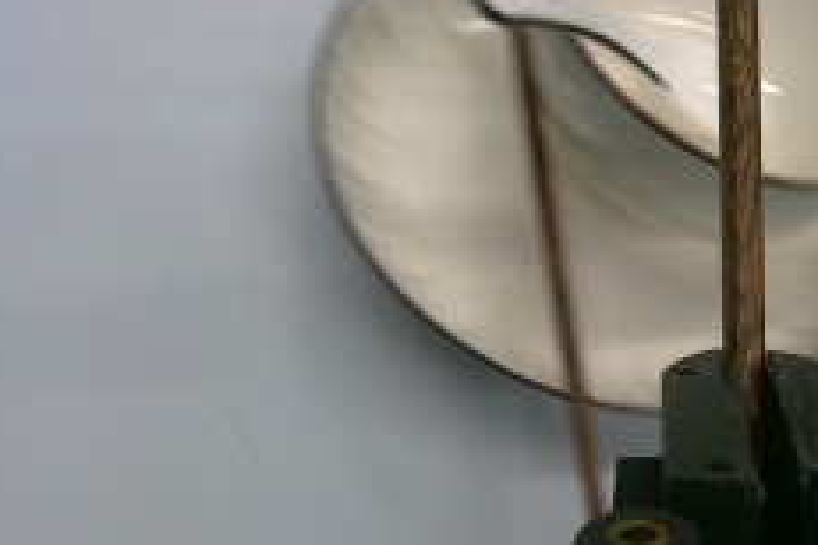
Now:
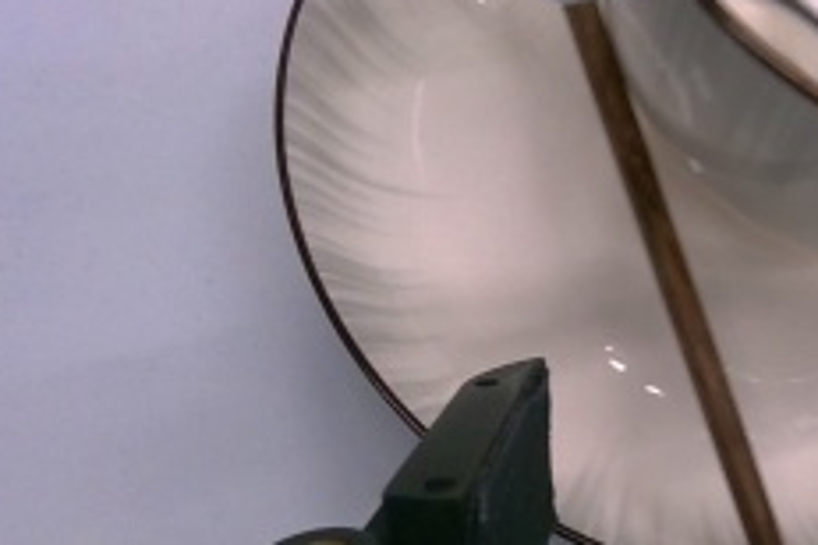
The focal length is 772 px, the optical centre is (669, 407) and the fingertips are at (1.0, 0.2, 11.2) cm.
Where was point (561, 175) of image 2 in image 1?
[495, 150]
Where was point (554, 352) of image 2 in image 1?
[471, 259]
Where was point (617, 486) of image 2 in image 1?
[491, 335]
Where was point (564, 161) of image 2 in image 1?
[499, 142]
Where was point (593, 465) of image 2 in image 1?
[478, 322]
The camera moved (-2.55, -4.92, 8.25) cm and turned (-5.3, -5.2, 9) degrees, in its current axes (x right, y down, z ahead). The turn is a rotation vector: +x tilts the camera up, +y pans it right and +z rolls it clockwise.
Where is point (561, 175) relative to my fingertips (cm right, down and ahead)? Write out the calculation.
In image 1: (495, 150)
Lens distortion: small
Without the rotation = (495, 150) rotated by (5.3, 5.2, -9) degrees = (518, 100)
Shift in y = 100 - 175 = -75 px
Pixels from centre = 100 - 407 = -307 px
Depth = (focal length × move down - pixels from centre × move ahead) / shift = (772 × (-4.92) - (-307) × 8.25) / (-75) = (-3798.24 - (-2532.75)) / (-75) = -1265.49 / (-75) = 16.9 cm
Right of the camera = (x - centre x) × depth / focal length = (561 - 669) × 16.9 / 772 = -2.4 cm
Down from the camera = (y - centre y) × depth / focal length = (175 - 407) × 16.9 / 772 = -5.1 cm
From the fingertips = (right, down, depth) - fingertips = (-2.4, -5.1, 16.9) - (1.0, 0.2, 11.2) = (-3.4, -5.3, 5.7) cm
If I closed now, would that point be between the fingertips? no
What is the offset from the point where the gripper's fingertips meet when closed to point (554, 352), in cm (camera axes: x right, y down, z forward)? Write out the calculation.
In image 1: (471, 259)
Lens distortion: small
Without the rotation = (471, 259) rotated by (5.3, 5.2, -9) degrees = (515, 215)
Shift in y = 215 - 352 = -137 px
Pixels from centre = 215 - 407 = -192 px
Depth = (focal length × move down - pixels from centre × move ahead) / shift = (772 × (-4.92) - (-192) × 8.25) / (-137) = (-3798.24 - (-1584)) / (-137) = -2214.24 / (-137) = 16.2 cm
Right of the camera = (x - centre x) × depth / focal length = (554 - 669) × 16.2 / 772 = -2.4 cm
Down from the camera = (y - centre y) × depth / focal length = (352 - 407) × 16.2 / 772 = -1.2 cm
From the fingertips = (right, down, depth) - fingertips = (-2.4, -1.2, 16.2) - (1.0, 0.2, 11.2) = (-3.4, -1.4, 5.0) cm
If I closed now, would that point be between the fingertips? no
